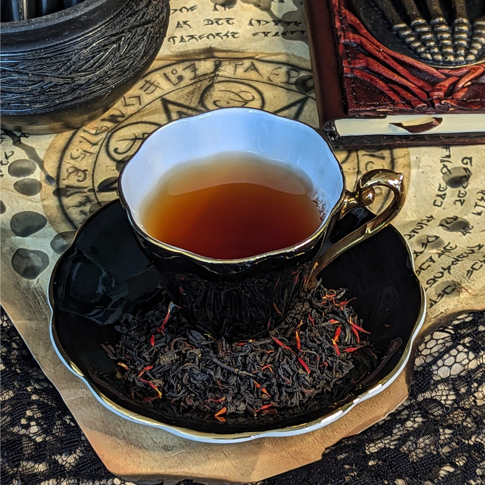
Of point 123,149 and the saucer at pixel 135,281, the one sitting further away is point 123,149.
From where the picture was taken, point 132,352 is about 30 centimetres away.
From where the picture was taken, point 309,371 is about 29 centimetres away.
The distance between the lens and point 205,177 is 31 centimetres.
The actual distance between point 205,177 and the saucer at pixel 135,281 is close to 5 centimetres.
